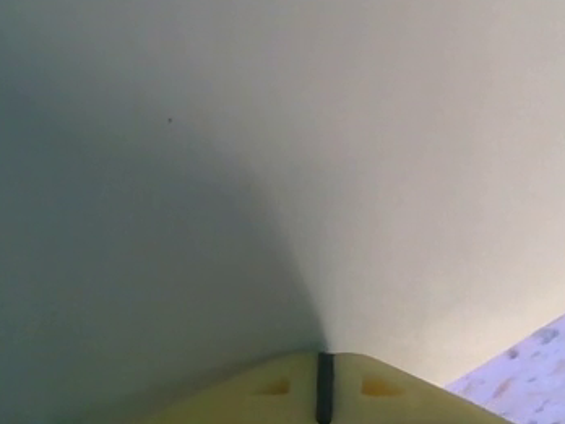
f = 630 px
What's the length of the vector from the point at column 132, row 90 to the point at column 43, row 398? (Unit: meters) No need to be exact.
around 0.04 meters

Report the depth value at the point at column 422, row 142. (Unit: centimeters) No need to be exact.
around 9 centimeters

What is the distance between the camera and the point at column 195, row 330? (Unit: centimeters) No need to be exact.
around 9 centimeters

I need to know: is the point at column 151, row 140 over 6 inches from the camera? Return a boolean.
false

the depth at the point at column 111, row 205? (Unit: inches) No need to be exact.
around 3 inches

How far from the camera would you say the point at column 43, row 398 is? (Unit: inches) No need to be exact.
around 3 inches

